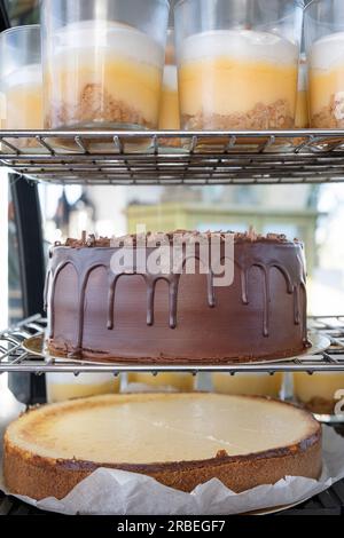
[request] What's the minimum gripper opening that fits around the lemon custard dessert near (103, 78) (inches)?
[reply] 3.1 inches
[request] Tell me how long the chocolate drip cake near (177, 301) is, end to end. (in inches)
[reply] 8.2 inches
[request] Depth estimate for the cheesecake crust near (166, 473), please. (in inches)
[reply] 29.4 inches
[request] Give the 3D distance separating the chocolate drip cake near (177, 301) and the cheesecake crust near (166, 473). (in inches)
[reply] 5.3 inches
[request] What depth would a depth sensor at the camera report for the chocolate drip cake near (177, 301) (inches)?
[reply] 30.0 inches
